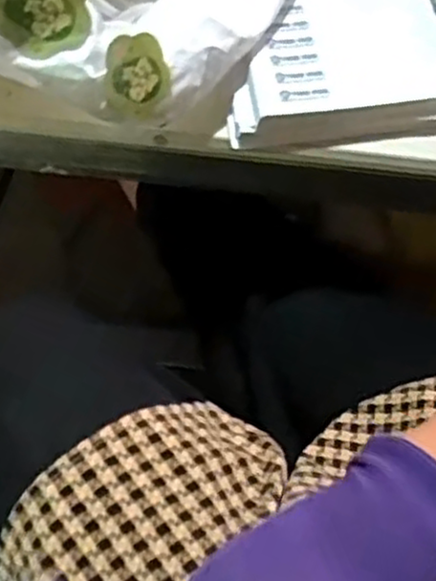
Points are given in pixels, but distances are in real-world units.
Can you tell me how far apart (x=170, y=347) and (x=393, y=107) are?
524 millimetres

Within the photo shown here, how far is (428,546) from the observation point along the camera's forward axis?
283 mm

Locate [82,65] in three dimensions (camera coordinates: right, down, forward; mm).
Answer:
(-77, -129, 428)

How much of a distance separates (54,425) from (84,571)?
4.02 inches

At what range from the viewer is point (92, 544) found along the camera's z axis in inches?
16.41

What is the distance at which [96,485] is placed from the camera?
0.43 m

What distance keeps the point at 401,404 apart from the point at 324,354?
0.388 ft

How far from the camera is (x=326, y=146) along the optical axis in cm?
53.7

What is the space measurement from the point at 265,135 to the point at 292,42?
81 mm

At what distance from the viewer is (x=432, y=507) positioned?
0.935ft

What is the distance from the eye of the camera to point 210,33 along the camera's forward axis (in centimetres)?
50.4

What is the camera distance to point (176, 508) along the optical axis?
0.43 m

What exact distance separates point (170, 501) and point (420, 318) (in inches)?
11.64

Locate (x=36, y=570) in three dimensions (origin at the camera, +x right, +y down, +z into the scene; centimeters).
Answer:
(-9.5, 14.8, 42.3)

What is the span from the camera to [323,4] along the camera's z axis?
0.56 metres

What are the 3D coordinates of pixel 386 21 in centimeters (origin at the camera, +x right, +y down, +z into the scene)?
(13.0, -20.7, 54.9)

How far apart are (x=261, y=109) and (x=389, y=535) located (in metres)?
0.33

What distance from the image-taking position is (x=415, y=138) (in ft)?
1.75
